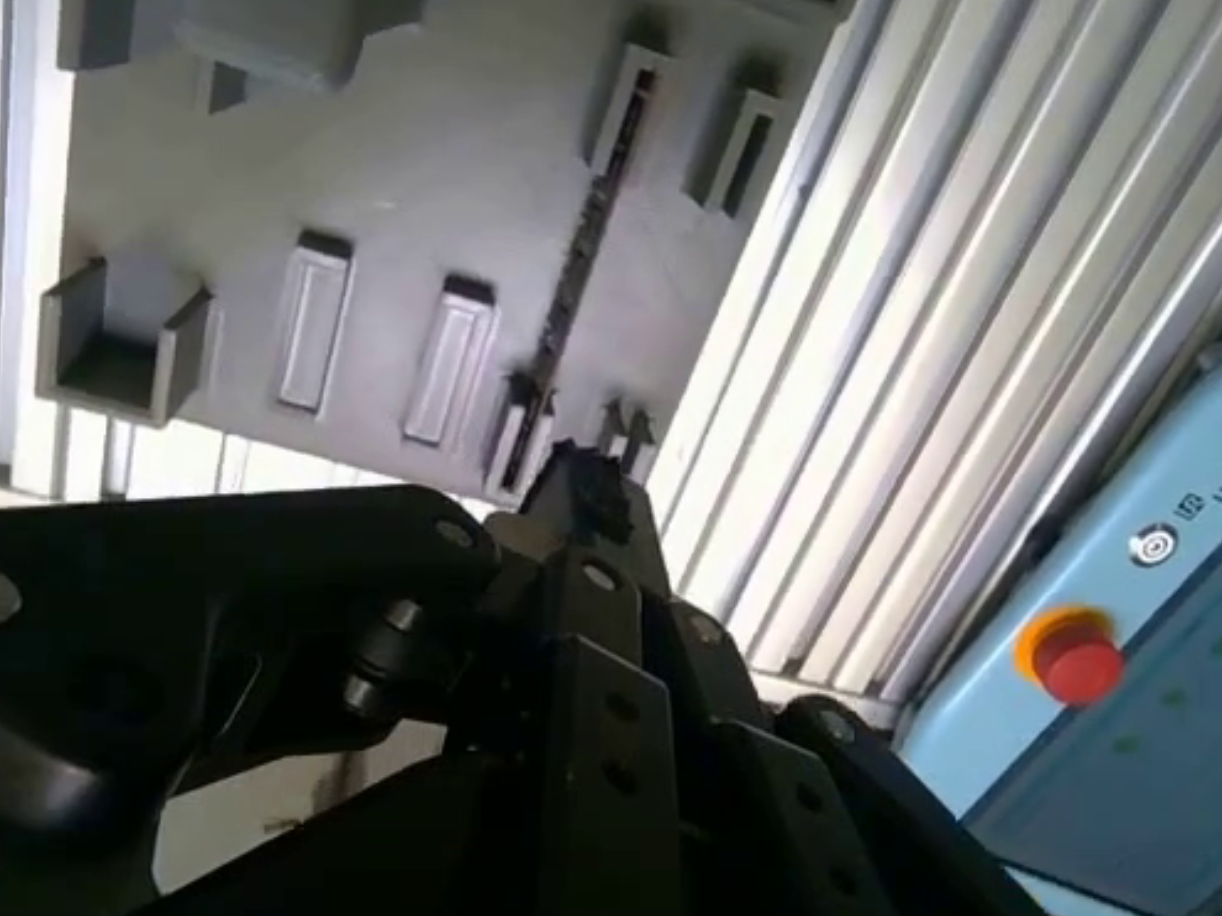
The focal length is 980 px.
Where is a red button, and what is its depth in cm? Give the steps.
Pixel: (1080, 662)
Opposite edges: (1050, 692), (1108, 634)
Size in the image = sqrt((1108 - 1050)^2 + (692 - 634)^2) = 82 px
Actual size: about 2.9 cm
Depth = focal length * actual size / size in the image = 980 * 2.9 / 82 = 34.7 cm
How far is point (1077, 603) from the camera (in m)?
0.362
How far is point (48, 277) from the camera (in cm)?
31.6
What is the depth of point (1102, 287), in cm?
33.6
